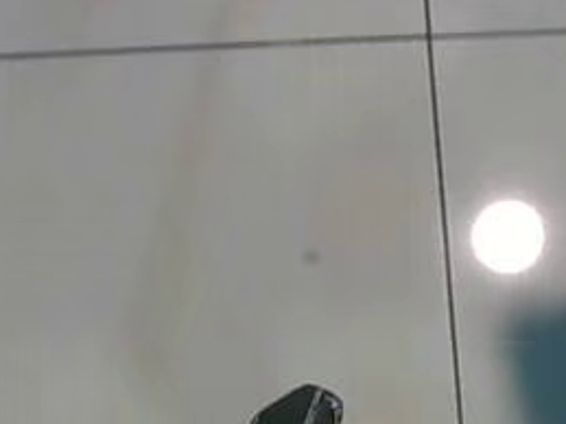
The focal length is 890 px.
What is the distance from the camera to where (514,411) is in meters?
0.63

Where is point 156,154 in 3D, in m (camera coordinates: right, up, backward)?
(-0.093, 0.042, -0.676)

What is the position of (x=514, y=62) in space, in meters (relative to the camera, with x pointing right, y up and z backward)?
(0.180, 0.118, -0.681)

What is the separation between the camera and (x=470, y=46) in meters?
0.68

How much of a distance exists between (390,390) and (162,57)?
11.91 inches

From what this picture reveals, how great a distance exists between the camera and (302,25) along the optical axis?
0.69 meters

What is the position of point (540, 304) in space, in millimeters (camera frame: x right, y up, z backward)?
(194, -69, -644)

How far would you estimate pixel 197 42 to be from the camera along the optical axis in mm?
692

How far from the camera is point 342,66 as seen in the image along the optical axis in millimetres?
685

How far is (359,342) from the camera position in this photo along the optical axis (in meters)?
0.64

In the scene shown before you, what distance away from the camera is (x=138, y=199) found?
66.8cm

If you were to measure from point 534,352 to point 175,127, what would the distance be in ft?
1.04

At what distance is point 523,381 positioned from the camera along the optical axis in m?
0.64

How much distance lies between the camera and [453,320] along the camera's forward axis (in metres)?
0.64

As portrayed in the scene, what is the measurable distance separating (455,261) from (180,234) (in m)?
0.21

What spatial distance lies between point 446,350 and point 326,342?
0.09m
